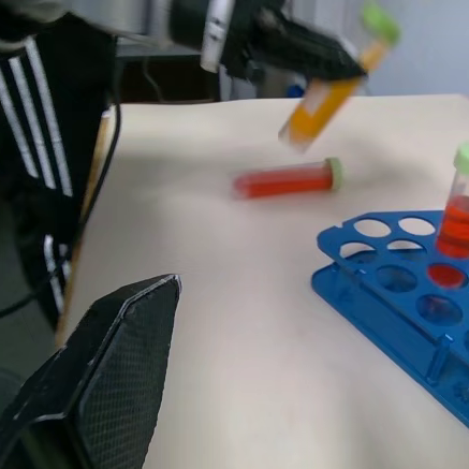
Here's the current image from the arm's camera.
The z-distance from the camera to the red test tube is 41.1 cm.
The overall length of the red test tube works out to 10.6 cm.
Side to side, the width of the red test tube is about 2.7 cm.
